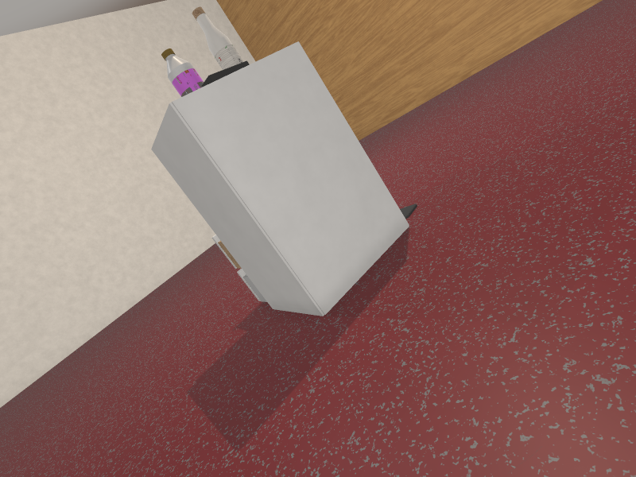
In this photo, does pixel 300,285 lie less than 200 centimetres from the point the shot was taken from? yes
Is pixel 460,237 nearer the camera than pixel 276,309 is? yes
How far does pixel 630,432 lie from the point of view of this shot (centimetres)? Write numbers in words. thirty centimetres
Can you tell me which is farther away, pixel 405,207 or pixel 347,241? pixel 405,207
